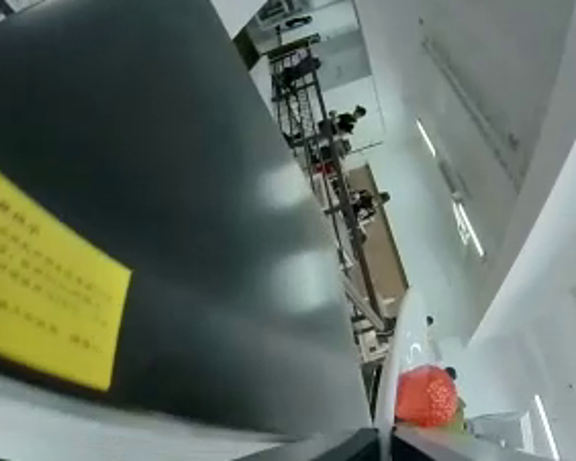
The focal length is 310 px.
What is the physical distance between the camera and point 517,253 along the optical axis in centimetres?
163.3

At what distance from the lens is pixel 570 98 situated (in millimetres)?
773

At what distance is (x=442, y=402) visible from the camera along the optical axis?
0.107 meters

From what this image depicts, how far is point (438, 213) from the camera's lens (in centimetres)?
454.1

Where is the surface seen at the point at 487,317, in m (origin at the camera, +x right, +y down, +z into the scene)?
(2.149, 0.927, 2.813)

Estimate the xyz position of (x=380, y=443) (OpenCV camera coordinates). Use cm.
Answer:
(2.8, 7.4, 8.8)

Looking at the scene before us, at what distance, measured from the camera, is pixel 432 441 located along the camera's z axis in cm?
7.5

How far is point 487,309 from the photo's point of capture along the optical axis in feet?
8.565

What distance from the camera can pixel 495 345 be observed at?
382.0 centimetres

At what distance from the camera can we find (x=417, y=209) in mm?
4656

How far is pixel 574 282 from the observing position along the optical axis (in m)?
2.348

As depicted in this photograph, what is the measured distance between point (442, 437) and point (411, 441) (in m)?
0.011

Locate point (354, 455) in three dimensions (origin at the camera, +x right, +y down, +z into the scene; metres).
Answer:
(0.017, 0.068, 0.078)
